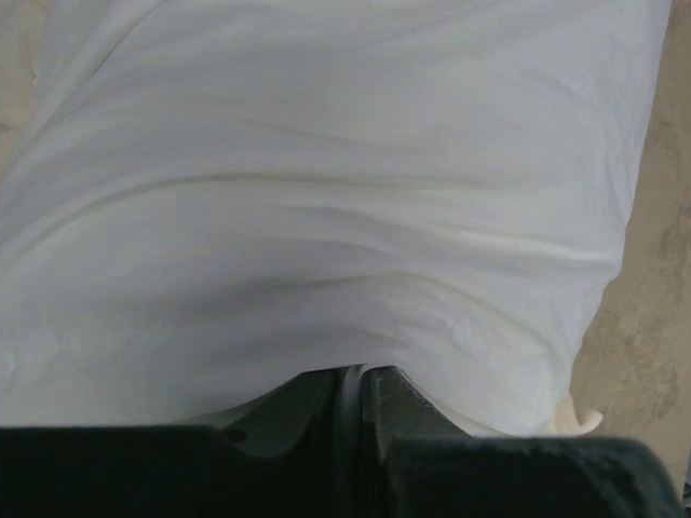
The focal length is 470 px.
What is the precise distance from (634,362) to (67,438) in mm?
639

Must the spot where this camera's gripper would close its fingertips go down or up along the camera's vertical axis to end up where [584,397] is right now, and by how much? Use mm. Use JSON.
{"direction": "down", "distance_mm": 131}

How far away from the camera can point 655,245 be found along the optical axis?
1.717 feet

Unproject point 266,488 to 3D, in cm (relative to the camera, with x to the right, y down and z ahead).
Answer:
(-0.8, 2.3, 4.7)

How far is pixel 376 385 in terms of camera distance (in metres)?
0.10

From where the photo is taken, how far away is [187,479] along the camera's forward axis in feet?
0.10

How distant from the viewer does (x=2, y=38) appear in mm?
235

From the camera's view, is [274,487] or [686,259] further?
[686,259]

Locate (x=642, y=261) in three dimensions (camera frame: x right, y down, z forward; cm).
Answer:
(34.9, 0.3, 51.5)

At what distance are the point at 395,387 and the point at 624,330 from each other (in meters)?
0.53

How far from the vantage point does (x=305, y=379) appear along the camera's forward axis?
103mm

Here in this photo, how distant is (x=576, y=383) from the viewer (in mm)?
488

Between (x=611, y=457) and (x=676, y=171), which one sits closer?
(x=611, y=457)

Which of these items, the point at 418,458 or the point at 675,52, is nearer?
the point at 418,458

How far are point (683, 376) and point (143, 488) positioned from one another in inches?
30.29

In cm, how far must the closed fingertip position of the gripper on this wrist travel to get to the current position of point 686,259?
60.1

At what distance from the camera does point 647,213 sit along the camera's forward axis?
19.88 inches

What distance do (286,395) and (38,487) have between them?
0.206 feet

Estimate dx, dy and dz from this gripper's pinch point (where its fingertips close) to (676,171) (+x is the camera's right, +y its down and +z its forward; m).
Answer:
(0.392, -0.131, 0.373)

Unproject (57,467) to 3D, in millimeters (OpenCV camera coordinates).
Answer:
(-19, 14, 33)

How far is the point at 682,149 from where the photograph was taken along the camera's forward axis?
1.709 ft

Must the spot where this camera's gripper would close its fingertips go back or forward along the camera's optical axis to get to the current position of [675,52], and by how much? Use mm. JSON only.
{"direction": "forward", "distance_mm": 337}

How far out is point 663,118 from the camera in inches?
19.39

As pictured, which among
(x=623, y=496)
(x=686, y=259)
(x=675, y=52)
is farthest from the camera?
(x=686, y=259)

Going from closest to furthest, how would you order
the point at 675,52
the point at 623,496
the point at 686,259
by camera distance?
the point at 623,496
the point at 675,52
the point at 686,259

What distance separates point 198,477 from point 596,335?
21.61 inches

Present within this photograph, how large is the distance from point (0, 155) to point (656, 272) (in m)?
0.63
